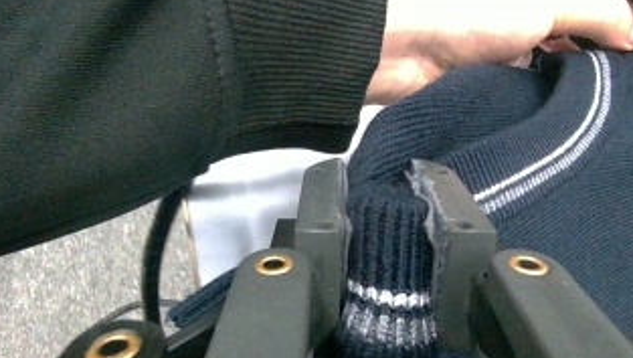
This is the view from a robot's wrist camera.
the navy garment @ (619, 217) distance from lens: 17.6 cm
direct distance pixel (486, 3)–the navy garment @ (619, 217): 10.6 cm
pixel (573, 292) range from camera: 6.2 cm
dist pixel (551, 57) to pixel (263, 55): 13.7 cm
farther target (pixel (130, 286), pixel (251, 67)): Pixel (130, 286)
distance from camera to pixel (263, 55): 12.7 cm
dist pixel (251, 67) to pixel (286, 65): 1.1 cm
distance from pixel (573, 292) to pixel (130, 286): 99.8 cm
